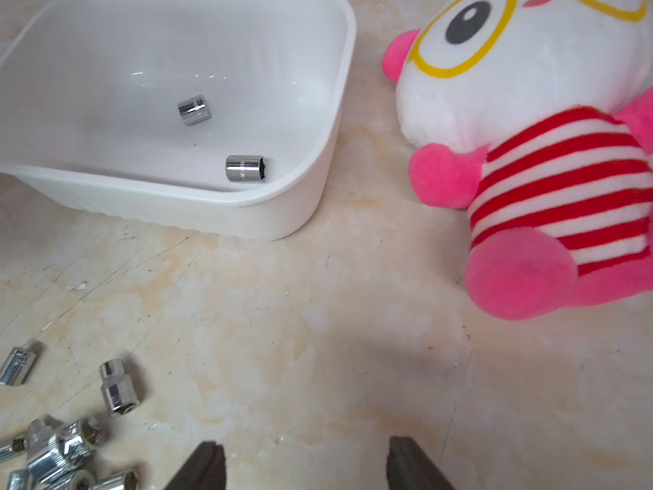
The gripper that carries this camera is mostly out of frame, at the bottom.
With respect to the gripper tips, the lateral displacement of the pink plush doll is 0.10 meters right.
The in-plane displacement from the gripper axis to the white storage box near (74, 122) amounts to 0.20 meters left and 0.08 meters up.
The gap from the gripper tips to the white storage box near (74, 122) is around 0.32 meters.
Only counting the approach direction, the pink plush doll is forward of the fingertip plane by 0.11 meters.
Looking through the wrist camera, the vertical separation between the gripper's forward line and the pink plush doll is 0.10 meters up.
